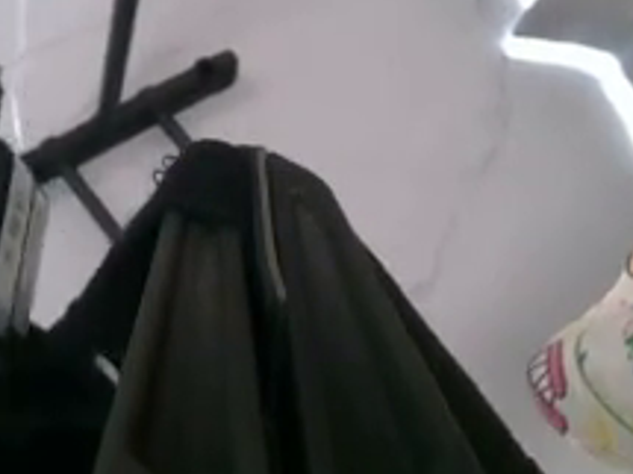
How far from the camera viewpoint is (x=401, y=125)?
127.5 centimetres

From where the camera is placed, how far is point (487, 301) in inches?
47.12

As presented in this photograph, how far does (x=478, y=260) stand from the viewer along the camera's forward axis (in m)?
1.219

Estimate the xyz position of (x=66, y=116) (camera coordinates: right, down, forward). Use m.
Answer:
(-0.306, -0.149, 1.142)

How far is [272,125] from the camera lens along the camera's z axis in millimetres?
1222

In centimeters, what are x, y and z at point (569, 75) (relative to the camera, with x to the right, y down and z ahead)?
(34.3, -22.5, 138.0)

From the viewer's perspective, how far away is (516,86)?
1.348 m

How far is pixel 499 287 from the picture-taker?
1210 millimetres

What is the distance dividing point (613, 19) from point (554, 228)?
0.311 metres

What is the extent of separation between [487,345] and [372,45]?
0.432 meters

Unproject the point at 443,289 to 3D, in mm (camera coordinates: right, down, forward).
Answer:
(147, 62, 1187)

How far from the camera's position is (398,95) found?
129.6 centimetres

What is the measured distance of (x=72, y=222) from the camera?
108.4 centimetres

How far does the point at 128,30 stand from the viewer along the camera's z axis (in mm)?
972
